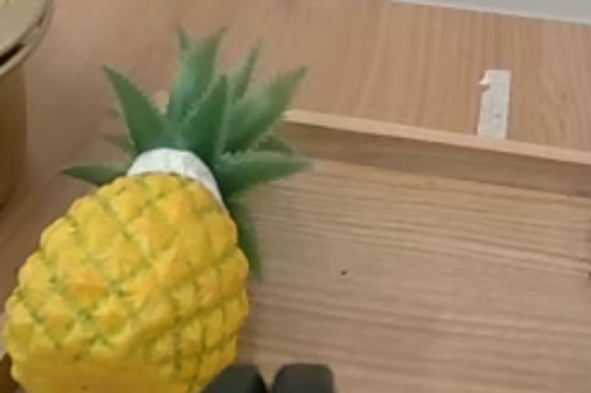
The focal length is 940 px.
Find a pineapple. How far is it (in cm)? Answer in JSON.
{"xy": [129, 304], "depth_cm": 21.6}
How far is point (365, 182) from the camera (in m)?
0.346
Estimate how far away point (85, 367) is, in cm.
21.8
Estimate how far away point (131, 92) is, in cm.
27.1
